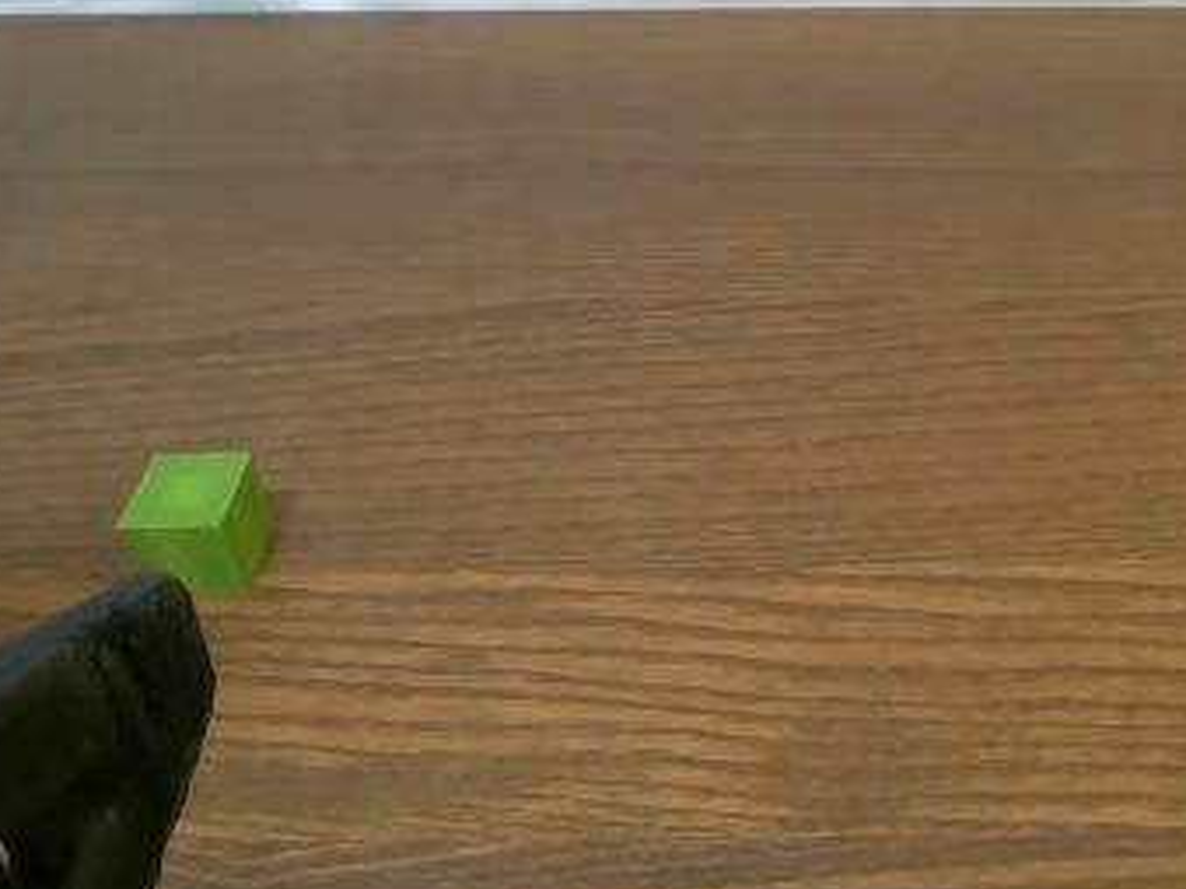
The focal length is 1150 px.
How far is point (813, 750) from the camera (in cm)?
26.3
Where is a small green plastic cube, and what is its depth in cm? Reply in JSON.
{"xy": [201, 509], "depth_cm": 29.0}
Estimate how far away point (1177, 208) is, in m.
0.452
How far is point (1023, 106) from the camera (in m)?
0.522
